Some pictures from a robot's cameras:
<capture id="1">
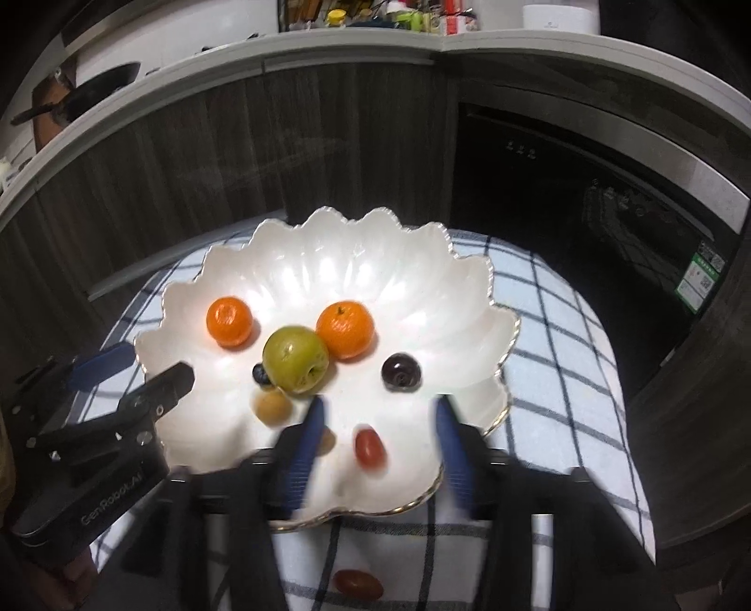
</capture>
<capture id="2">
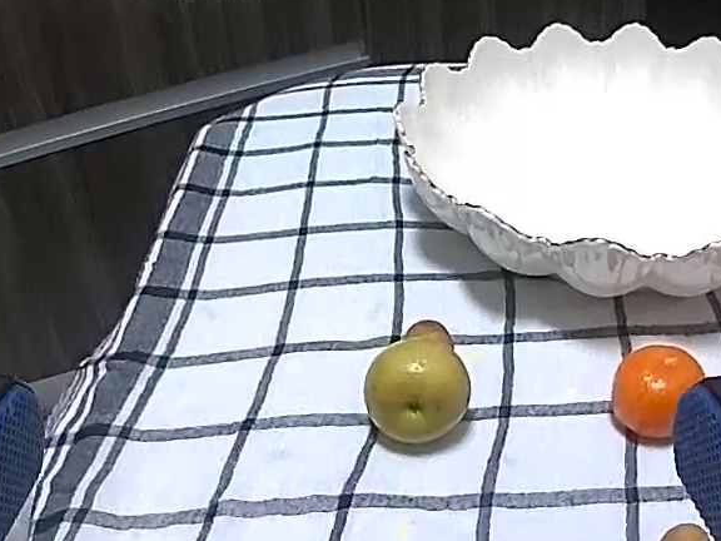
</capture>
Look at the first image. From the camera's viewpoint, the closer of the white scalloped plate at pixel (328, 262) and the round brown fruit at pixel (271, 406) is the round brown fruit.
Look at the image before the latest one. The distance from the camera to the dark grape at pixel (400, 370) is 19.9 cm.
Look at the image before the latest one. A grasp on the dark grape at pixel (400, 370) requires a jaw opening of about 2.8 cm.
